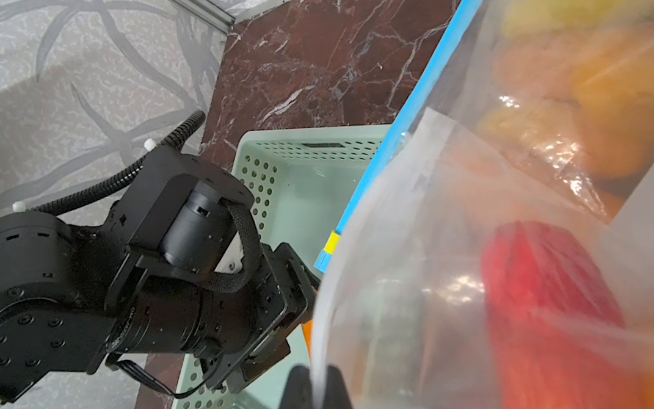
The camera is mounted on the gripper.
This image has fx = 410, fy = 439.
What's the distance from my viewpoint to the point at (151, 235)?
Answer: 9.1 inches.
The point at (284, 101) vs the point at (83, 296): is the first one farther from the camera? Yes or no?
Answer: Yes.
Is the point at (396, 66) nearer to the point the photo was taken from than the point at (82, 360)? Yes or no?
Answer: No.
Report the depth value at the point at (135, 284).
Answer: 9.3 inches.
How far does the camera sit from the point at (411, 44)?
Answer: 18.8 inches.
